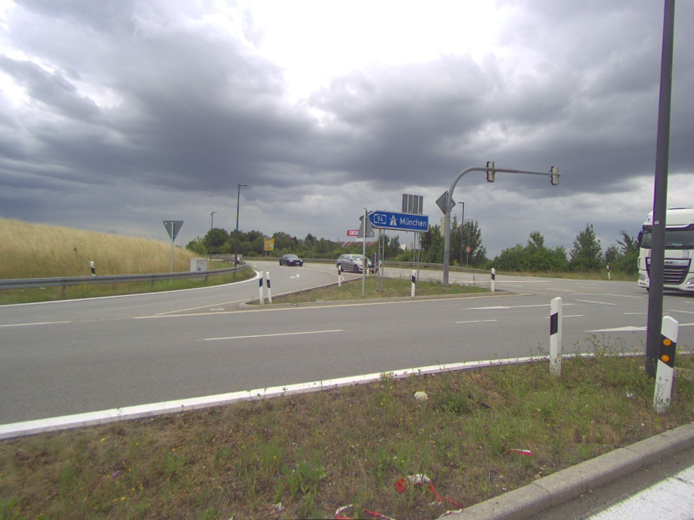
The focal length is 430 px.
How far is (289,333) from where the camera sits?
27.1ft

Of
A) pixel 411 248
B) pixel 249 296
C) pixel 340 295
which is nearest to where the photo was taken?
pixel 249 296

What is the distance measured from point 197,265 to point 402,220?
1247cm

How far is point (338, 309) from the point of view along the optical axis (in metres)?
12.0

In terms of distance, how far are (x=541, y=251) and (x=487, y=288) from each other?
30968mm

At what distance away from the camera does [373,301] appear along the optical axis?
13914 mm

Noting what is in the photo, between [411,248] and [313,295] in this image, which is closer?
[313,295]

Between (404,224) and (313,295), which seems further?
(404,224)

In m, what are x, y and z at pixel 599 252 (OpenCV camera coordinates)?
(26.16, -0.69, 45.32)

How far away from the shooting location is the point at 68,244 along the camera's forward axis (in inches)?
915

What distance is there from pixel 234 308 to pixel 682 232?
21507mm

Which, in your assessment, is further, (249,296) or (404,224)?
(404,224)

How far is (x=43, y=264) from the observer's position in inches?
769

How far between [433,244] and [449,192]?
36805 millimetres

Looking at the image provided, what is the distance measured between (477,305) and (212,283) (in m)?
13.3

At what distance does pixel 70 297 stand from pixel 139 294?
2.17m

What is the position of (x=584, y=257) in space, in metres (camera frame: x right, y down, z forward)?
(23.90, -0.24, 43.88)

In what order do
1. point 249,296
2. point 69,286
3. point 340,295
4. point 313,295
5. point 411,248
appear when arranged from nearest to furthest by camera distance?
1. point 249,296
2. point 313,295
3. point 340,295
4. point 69,286
5. point 411,248

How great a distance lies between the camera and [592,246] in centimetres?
4407

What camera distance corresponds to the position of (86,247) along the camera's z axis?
79.0 feet

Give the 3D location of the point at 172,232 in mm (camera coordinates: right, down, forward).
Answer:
(-8905, -1369, 21514)

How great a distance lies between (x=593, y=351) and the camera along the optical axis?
6.35 meters

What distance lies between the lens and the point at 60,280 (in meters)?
15.4
